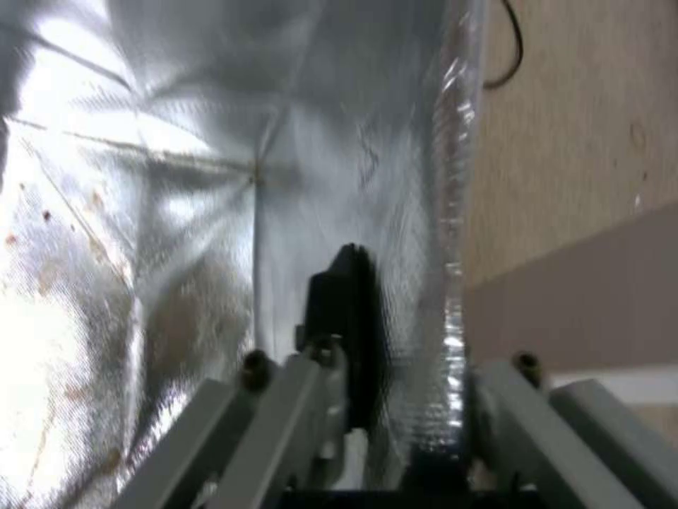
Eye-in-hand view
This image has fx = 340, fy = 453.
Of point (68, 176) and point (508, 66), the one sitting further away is point (508, 66).
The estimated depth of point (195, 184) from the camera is 296 millimetres.
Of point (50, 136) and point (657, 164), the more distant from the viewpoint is point (657, 164).
